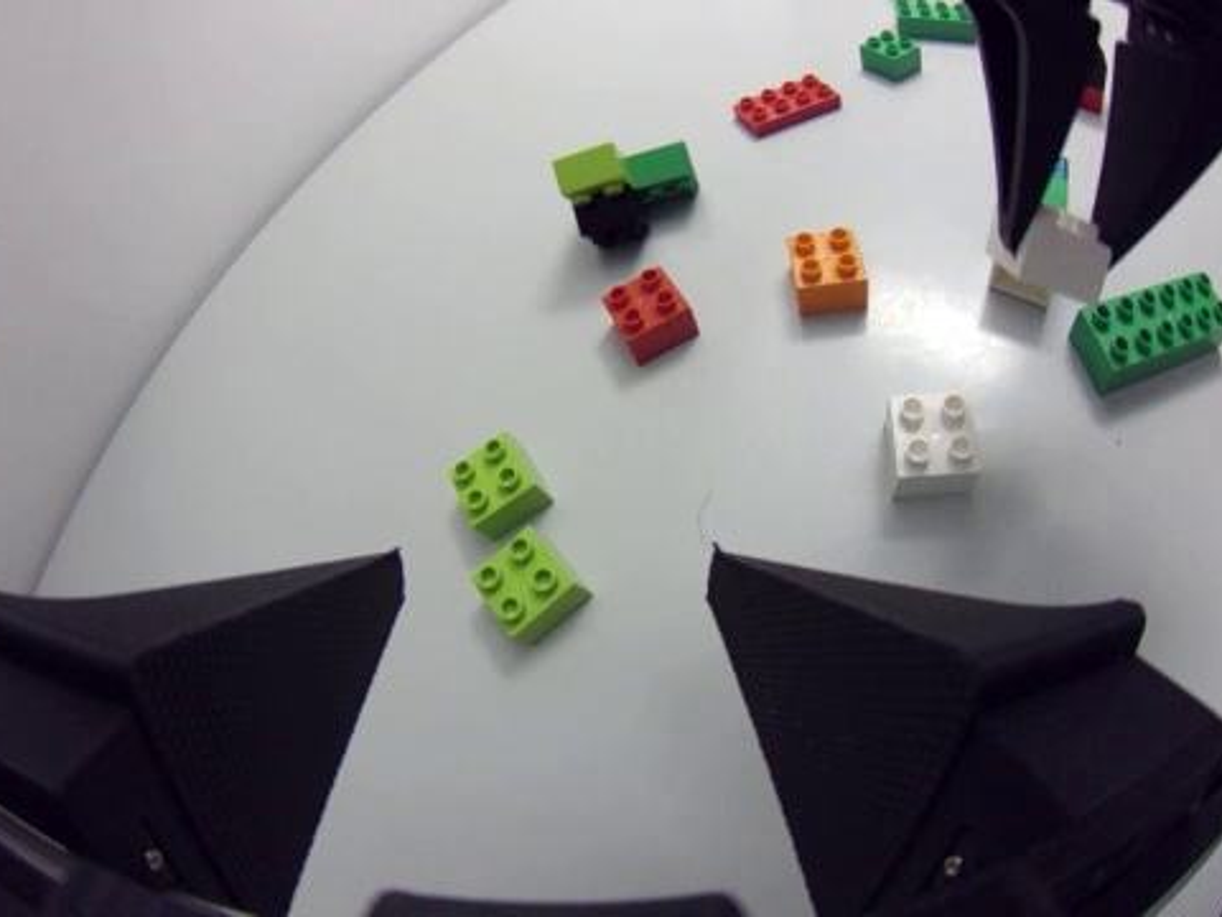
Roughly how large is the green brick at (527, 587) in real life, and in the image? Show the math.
Actual size ≈ 3.3 cm
Opposite edges: (500, 554), (556, 623)
Size in pixels = √((556 - 500)² + (623 - 554)²) = 89 px
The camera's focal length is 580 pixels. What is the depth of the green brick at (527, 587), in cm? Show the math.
Depth = focal length × actual size / size in pixels = 580 × 3.3 / 89 = 21.5 cm
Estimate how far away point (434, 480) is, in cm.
27.2
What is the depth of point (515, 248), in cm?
33.4
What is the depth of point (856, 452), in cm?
19.4
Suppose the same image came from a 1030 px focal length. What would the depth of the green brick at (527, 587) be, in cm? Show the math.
Depth = focal length × actual size / size in pixels = 1030 × 3.3 / 89 = 38.2 cm
